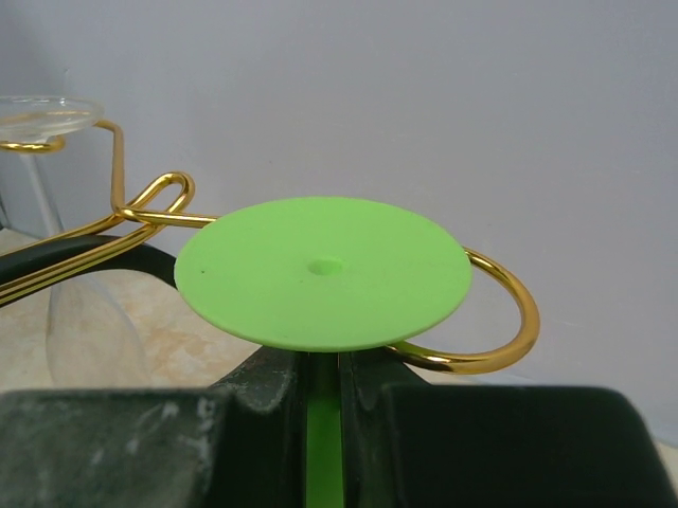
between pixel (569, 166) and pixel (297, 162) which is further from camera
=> Pixel (297, 162)
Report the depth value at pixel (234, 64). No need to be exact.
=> 41 cm
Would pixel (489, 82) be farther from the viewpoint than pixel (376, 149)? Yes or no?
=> No
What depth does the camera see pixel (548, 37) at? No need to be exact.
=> 30 cm
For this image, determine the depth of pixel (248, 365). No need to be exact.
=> 9 cm
